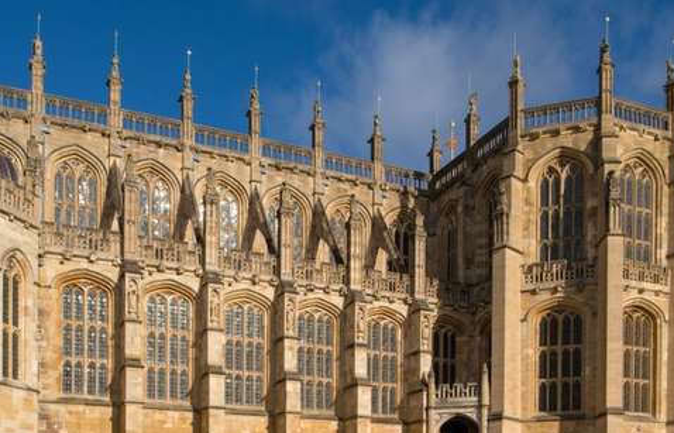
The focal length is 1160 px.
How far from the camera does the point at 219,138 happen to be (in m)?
56.2

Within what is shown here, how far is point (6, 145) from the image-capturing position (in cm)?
5017

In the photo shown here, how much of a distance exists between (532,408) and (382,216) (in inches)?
541

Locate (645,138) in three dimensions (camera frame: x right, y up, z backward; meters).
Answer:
(13.88, 3.49, -52.19)

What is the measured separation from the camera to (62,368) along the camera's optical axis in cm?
4624

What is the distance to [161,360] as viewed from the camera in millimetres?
48698

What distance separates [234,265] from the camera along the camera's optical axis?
50672mm

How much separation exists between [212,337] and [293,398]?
15.2 feet

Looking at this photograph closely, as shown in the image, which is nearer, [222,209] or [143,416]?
[143,416]

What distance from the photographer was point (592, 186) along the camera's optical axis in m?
51.0

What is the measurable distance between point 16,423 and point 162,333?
404 inches

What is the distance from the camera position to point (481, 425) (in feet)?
164

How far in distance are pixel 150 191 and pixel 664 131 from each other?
23.8 metres

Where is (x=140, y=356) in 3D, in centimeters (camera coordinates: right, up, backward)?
(-797, -566, -4685)

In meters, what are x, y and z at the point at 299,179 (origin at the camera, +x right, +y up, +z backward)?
(-1.88, 1.84, -57.99)

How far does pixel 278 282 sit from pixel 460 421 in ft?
35.4

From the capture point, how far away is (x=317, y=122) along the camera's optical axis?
58.5m

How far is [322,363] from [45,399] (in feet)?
42.5

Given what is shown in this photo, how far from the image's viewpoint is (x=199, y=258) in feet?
164
